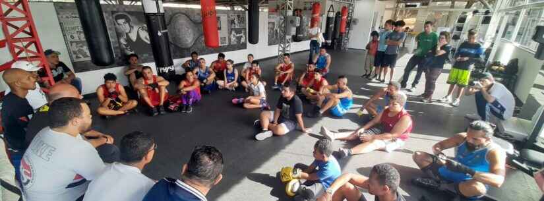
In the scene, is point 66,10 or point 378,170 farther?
point 66,10

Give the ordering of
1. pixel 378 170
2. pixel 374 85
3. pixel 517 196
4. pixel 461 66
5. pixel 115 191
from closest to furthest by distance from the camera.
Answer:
1. pixel 115 191
2. pixel 378 170
3. pixel 517 196
4. pixel 461 66
5. pixel 374 85

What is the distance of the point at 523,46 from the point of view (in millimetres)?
6152

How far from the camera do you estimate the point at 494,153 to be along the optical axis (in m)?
2.14

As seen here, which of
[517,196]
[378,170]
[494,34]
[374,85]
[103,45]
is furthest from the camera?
[494,34]

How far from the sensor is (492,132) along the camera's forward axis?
2.08 meters

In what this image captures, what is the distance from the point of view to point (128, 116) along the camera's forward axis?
13.7ft

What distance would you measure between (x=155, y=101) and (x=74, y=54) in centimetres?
209

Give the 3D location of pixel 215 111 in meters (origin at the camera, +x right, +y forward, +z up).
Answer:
(-1.11, 4.54, -0.21)

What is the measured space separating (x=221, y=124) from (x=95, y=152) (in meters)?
2.47

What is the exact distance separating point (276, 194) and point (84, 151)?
175cm

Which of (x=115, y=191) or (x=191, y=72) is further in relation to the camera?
(x=191, y=72)

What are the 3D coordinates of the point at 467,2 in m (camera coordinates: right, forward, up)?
(12.24, 14.38, 6.16)

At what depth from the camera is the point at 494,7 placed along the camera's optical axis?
8.97 meters

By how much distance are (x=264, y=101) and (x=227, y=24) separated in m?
3.79

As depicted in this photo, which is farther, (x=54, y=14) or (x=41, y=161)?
(x=54, y=14)

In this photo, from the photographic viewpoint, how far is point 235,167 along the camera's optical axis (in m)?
2.87

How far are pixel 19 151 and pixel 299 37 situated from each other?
7.26 metres

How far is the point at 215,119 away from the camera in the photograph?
13.7 ft

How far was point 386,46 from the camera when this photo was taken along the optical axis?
6.31 meters

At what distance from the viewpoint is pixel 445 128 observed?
402cm

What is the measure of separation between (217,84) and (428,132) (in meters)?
4.48

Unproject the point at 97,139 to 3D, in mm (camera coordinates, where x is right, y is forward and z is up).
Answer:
(-1809, 2373, -403)
